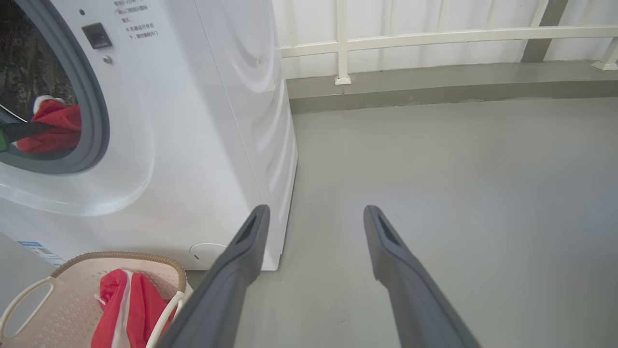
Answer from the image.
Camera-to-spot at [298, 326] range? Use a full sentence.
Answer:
The estimated depth of the spot at [298, 326] from the camera is 394 millimeters.
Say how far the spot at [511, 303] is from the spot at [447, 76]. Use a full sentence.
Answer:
Measured in 3D, the distance from the spot at [511, 303] to the spot at [447, 76] is 842 millimeters.
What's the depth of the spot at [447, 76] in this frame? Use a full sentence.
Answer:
From where the picture was taken, the spot at [447, 76] is about 928 millimeters away.
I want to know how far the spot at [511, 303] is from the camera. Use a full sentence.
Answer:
The estimated depth of the spot at [511, 303] from the camera is 372 millimeters.
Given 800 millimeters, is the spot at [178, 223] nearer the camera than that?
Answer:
Yes
